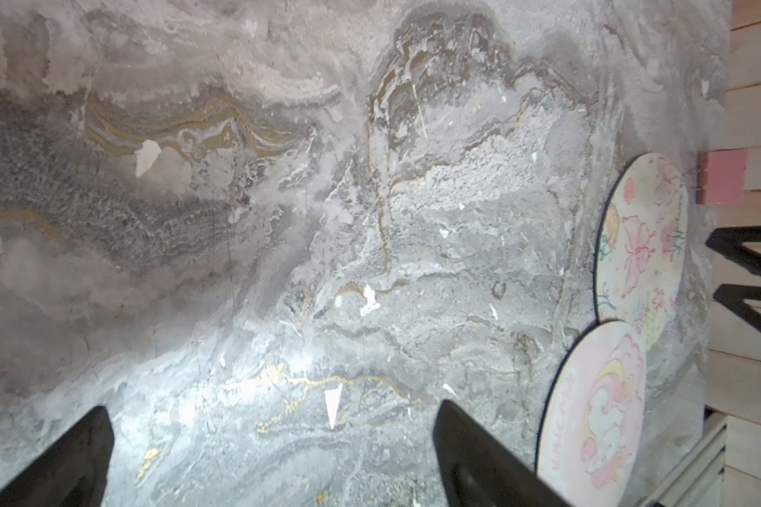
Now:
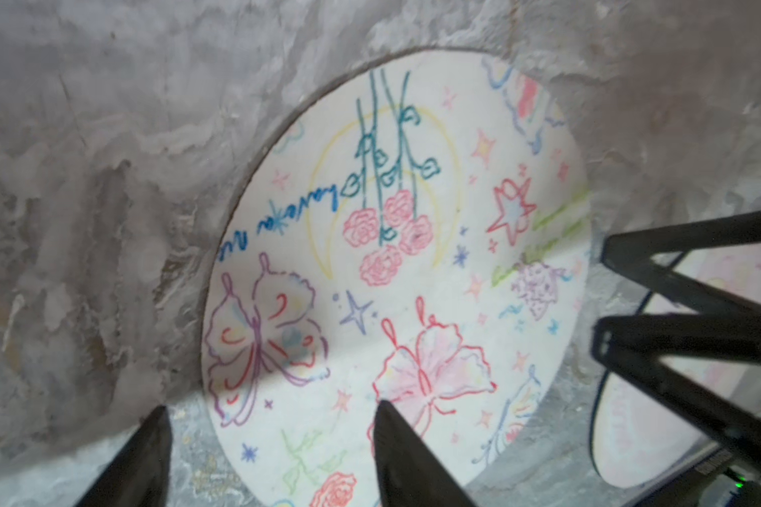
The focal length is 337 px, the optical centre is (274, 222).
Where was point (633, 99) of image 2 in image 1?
[480, 281]
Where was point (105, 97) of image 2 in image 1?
[116, 344]
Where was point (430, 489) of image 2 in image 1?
on the gripper
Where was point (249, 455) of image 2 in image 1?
out of view
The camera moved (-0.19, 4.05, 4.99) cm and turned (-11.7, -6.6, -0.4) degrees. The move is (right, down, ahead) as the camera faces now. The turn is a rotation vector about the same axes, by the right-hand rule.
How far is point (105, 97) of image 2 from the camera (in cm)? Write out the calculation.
In image 1: (116, 344)
Lens distortion: small, but non-square pixels can throw off triangulation
Depth ≈ 7.7 cm
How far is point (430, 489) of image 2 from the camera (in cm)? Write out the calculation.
In image 1: it moves with the camera, so can't triangulate
Depth ≈ 6.3 cm
